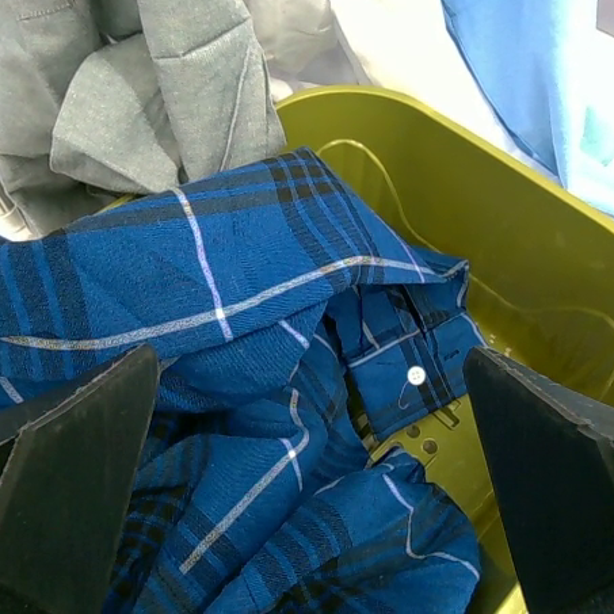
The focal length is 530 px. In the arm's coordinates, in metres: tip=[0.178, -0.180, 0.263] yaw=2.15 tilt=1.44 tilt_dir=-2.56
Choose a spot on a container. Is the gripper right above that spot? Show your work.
Container: pixel (568, 296)
Going straight down, the gripper lands at: (316, 465)
Gap right in the picture ≈ 0.157 m
Gap up in the picture ≈ 0.114 m
Picture right, in the arm's axes = (cos(yaw), sin(yaw)) = (cos(2.15), sin(2.15)) = (-0.547, 0.837)
Picture up, in the arm's axes = (-sin(yaw), cos(yaw)) = (-0.837, -0.547)
Move = gap right × picture right + gap up × picture up = 0.157 × (-0.547, 0.837) + 0.114 × (-0.837, -0.547) = (-0.181, 0.069) m
Target = tip + move = (0.178, -0.180) + (-0.181, 0.069) = (-0.003, -0.111) m
Distance to move = √((-0.181)² + 0.069²) = 0.194 m
Lined up (within 0.02 m)? 0.194 ≥ 0.02, so no
